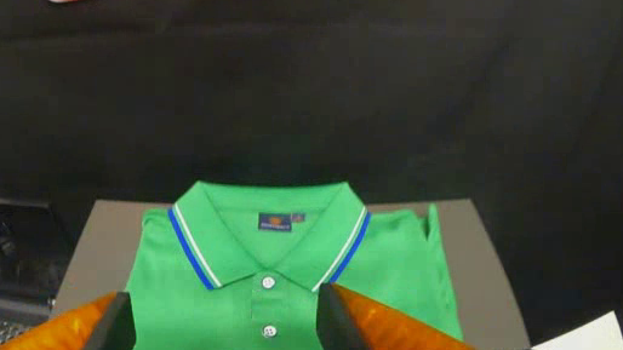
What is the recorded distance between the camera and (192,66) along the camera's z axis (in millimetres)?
679

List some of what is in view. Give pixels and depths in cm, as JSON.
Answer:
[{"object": "grey counter", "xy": [490, 270], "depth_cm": 36.7}]

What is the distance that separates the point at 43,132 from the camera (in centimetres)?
73.7

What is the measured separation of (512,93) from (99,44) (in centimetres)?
87.2

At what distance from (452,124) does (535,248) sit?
2.185 feet

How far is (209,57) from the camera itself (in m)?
0.67

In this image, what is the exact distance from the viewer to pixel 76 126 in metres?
0.74

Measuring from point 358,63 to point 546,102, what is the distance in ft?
1.67

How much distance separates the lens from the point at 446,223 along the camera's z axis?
41.0cm

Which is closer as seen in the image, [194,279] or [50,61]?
[194,279]

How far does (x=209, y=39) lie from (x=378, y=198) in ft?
1.96

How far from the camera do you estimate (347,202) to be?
1.305ft

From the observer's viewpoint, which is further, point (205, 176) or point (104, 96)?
point (205, 176)

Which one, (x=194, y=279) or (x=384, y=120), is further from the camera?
(x=384, y=120)

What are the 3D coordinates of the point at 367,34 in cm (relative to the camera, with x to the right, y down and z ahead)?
(11.2, -28.6, 67.7)

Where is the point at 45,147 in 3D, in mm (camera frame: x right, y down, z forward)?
(-606, -64, 765)

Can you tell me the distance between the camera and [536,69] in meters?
0.77

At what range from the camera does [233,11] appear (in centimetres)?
61.4
